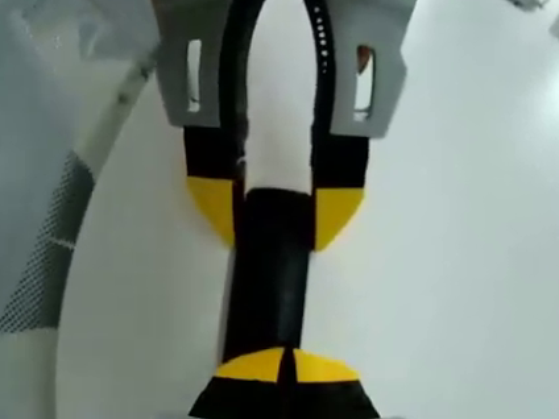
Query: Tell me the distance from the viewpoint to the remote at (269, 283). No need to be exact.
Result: 131 millimetres
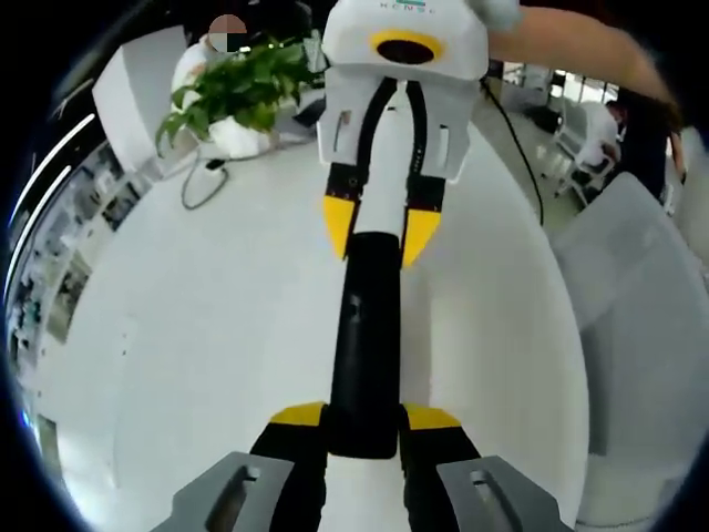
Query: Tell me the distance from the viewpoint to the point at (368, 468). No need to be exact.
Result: 140 millimetres
